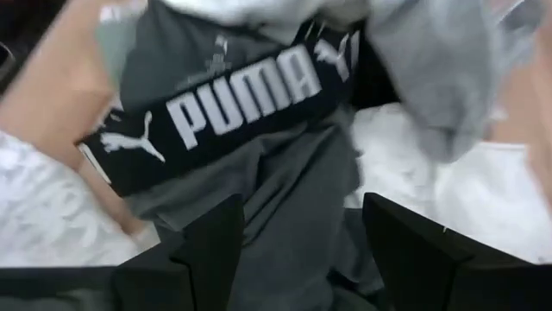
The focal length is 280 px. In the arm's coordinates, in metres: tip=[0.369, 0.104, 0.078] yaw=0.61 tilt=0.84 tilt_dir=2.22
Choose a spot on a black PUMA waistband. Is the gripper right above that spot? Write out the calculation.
Black PUMA waistband: pixel (250, 98)
Going straight down, the gripper lands at: (304, 227)
Error right in the image ~ -0.028 m
Error up in the image ~ 0.067 m
Image right, in the arm's axes = (cos(yaw), sin(yaw)) = (cos(0.61), sin(0.61)) = (0.820, 0.573)
Image up, in the arm's axes = (-sin(yaw), cos(yaw)) = (-0.573, 0.820)
Move = error right * image right + error up * image up = -0.028 * (0.820, 0.573) + 0.067 * (-0.573, 0.820) = (-0.061, 0.039) m
Target = tip + move = (0.369, 0.104) + (-0.061, 0.039) = (0.308, 0.143) m
Length of the move = sqrt((-0.061)**2 + 0.039**2) = 0.072 m
Lined up (within 0.02 m)? 0.072 >= 0.02, so no
